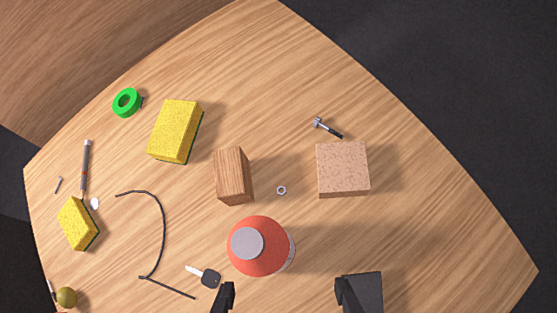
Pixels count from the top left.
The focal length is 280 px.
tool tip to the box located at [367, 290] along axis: 12 centimetres
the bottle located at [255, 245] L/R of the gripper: left
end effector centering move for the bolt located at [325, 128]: right 7 centimetres; up 8 centimetres
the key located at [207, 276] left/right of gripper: left
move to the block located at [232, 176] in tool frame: left 6 centimetres; up 2 centimetres; forward 20 centimetres
